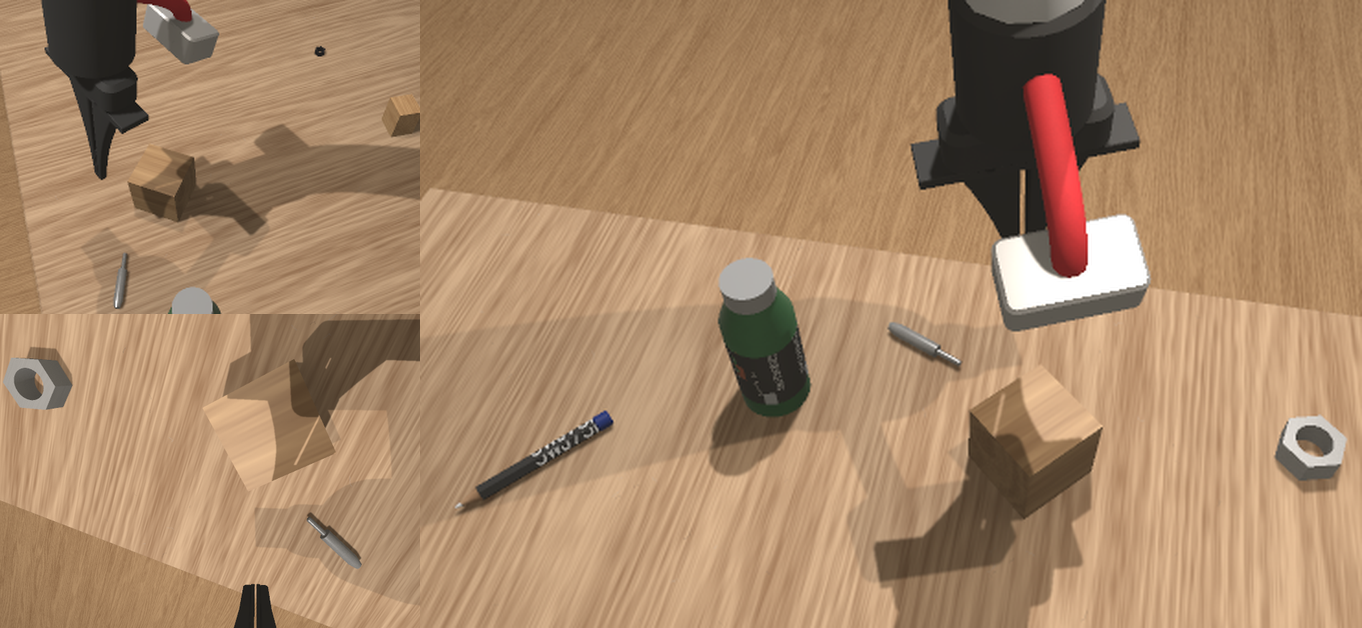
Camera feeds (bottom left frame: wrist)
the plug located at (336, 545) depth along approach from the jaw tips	0.088 metres.
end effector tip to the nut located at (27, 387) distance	0.206 metres.
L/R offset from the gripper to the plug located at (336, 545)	Right 0.059 metres.
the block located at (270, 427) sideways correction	Right 0.007 metres.
